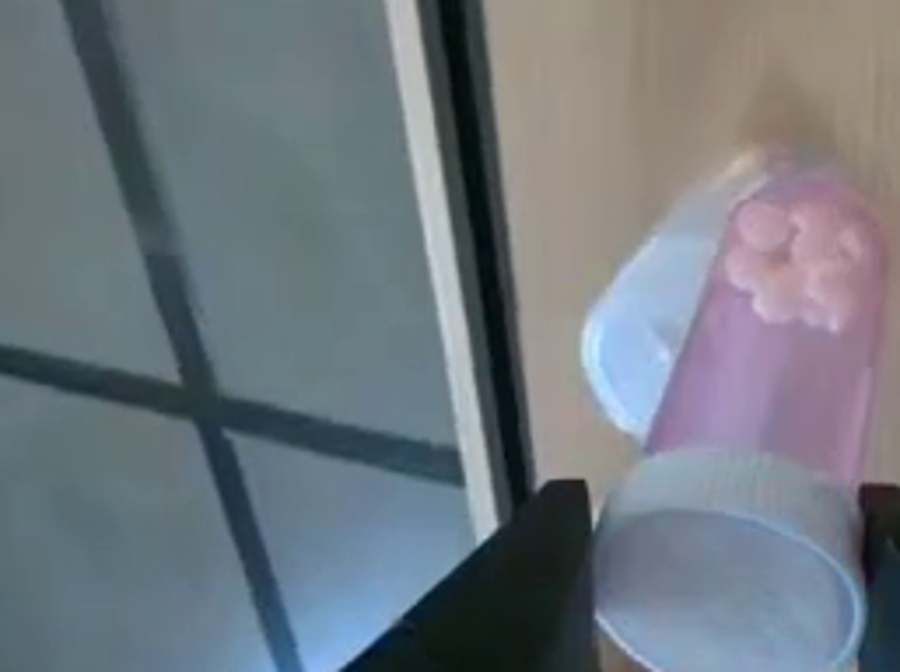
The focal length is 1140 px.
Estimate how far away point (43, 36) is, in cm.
153.5
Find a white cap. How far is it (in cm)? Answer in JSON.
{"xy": [733, 607], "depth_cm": 10.2}
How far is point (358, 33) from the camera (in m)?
1.323
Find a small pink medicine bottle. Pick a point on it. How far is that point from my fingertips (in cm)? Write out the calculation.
Where the fingertips would meet: pixel (728, 534), depth ≈ 11.0 cm
Small pink medicine bottle: pixel (733, 519), depth ≈ 9.9 cm
Ahead = object depth − fingertip depth = 9.9 − 11.0 = -1.1 cm
Right of the fingertips ≈ -0.1 cm
Down from the fingertips ≈ -0.3 cm
Distance = √(ahead² + right² + down²) = √((-1.1)² + (-0.1)² + (-0.3)²) = 1.1 cm
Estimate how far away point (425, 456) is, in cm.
165.8
